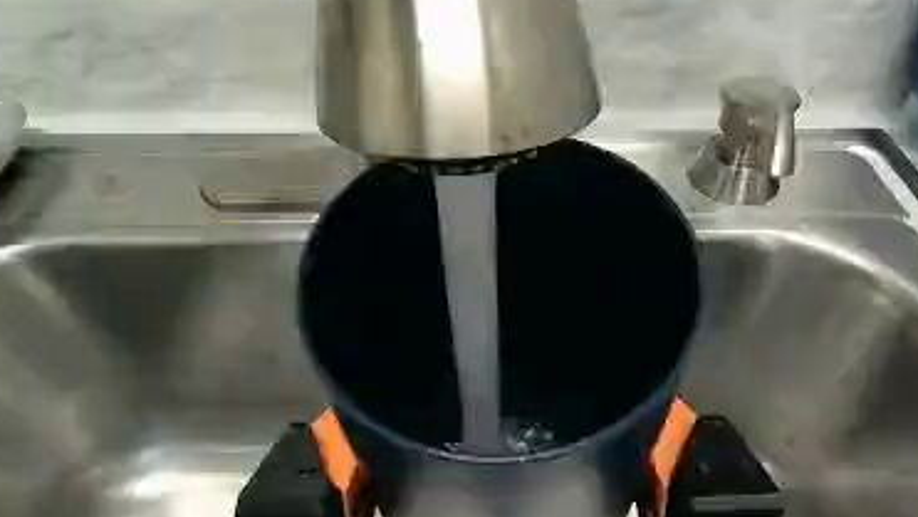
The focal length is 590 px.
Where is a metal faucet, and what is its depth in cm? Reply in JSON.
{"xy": [743, 164], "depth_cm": 33.9}
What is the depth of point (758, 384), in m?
0.377
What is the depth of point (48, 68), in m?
0.386
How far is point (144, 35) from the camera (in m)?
0.375
